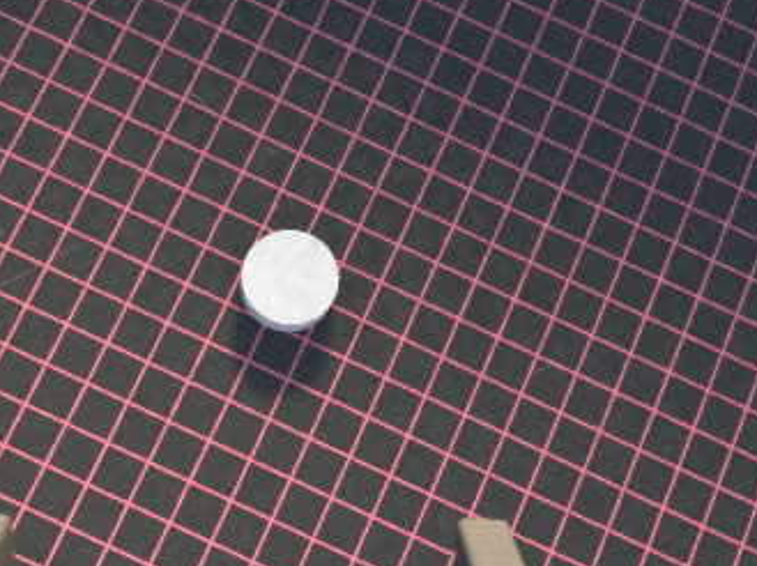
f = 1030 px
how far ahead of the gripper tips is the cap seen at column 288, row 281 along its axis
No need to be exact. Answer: Approximately 20 cm.
